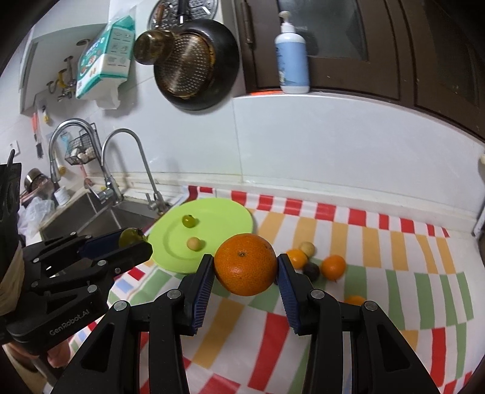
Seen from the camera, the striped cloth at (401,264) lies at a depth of 238 millimetres.
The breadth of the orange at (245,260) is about 37 millimetres.
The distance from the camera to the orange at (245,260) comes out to 103 millimetres.
